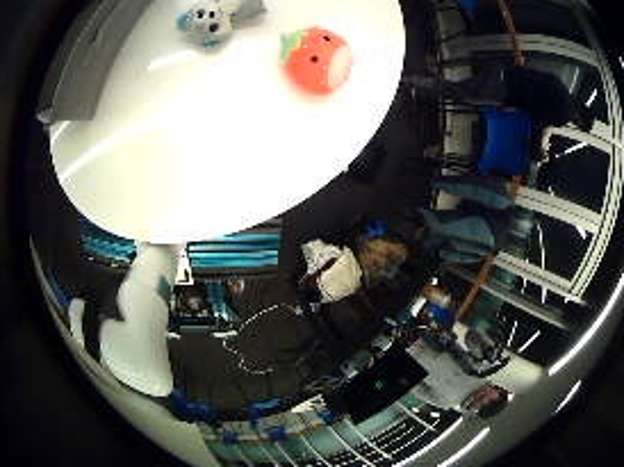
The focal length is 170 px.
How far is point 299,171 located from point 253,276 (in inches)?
12.80

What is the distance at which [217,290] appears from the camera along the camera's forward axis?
50.9 centimetres

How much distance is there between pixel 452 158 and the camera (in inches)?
61.26

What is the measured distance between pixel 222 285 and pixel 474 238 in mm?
1384

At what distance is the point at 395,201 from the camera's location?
61.92 inches

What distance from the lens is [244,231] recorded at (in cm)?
41.3

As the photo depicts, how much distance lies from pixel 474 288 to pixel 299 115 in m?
2.474

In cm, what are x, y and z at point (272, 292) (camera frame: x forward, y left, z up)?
(136.3, 31.5, -47.3)

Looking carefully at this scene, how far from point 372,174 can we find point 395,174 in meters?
0.548

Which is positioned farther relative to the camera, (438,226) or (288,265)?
(288,265)

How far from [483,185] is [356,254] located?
102.8 centimetres

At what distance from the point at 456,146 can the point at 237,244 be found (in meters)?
2.650

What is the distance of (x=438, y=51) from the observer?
2.902 feet

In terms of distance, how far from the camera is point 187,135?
0.225 m

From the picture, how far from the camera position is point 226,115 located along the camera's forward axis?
234 millimetres

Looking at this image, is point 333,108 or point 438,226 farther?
point 438,226

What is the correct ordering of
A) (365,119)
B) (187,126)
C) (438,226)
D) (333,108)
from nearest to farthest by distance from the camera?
(187,126) → (333,108) → (365,119) → (438,226)

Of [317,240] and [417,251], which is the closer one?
[417,251]

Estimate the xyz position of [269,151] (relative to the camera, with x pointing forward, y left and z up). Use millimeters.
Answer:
(294, 83, 149)

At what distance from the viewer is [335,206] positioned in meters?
1.267

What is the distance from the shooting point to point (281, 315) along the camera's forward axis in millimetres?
1508

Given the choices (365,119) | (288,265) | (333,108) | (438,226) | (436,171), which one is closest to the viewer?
(333,108)

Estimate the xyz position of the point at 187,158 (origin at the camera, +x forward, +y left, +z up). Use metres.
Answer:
(0.244, 0.221, 0.114)
